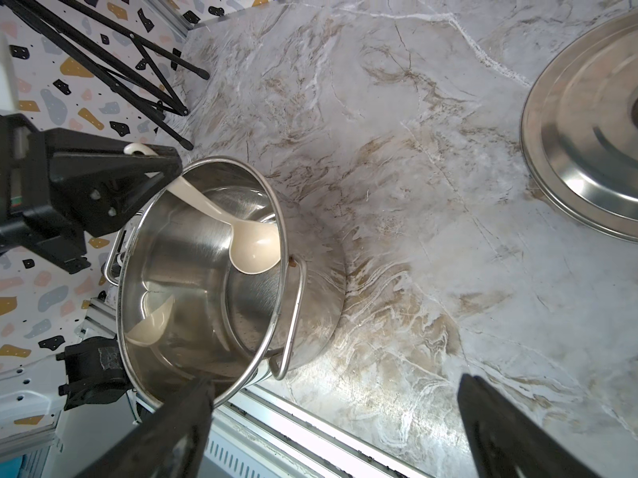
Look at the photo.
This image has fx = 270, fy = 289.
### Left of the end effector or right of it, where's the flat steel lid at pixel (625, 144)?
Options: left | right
right

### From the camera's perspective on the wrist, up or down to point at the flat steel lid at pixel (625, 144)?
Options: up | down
up

